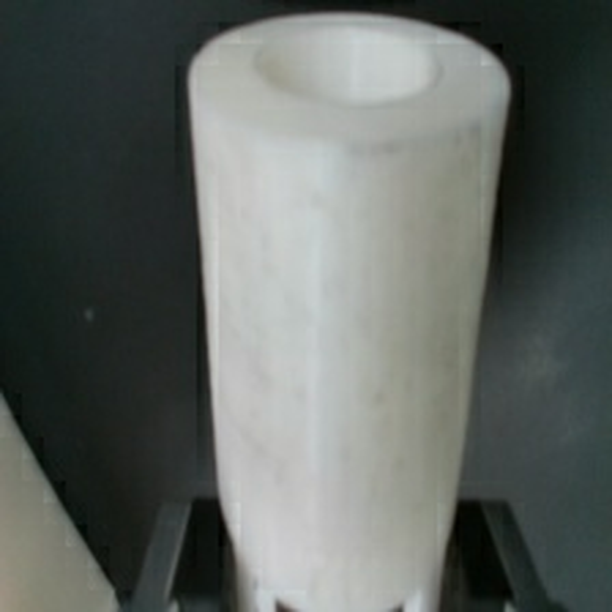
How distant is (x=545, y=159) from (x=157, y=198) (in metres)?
0.081

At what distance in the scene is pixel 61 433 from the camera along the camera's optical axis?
0.331 ft

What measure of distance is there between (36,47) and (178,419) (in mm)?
52

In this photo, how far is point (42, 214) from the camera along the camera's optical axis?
0.297 ft

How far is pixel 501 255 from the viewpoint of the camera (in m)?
0.094

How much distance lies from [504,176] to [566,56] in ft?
0.056

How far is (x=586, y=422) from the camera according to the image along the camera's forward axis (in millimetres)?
102

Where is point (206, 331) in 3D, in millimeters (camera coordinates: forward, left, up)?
(97, 23, -4)

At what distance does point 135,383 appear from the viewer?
0.099 m

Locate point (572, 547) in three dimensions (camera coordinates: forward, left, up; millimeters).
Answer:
(111, -67, -36)

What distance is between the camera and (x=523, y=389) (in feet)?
0.326

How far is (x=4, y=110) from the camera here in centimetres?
8.6

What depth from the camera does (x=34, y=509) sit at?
0.323 ft

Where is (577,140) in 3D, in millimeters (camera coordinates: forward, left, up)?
(89, -55, 19)

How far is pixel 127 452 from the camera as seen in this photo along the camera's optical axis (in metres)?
0.102

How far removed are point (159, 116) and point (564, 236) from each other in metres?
0.086

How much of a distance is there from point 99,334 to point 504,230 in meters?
0.089

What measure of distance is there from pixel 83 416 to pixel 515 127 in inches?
3.98
